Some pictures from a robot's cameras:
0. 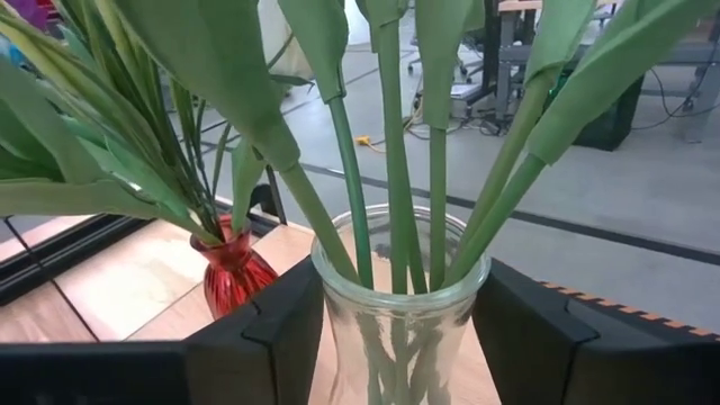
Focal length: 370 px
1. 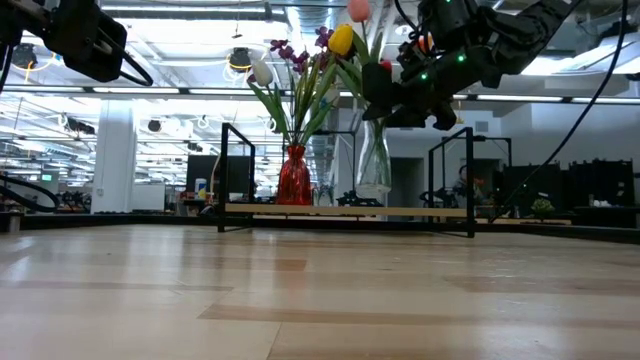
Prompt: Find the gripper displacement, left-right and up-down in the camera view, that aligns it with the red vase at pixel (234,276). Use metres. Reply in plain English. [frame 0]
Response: Go 0.090 m left and 0.068 m down.

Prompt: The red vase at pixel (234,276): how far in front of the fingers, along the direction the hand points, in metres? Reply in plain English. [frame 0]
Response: Roughly 0.103 m ahead of the tips.

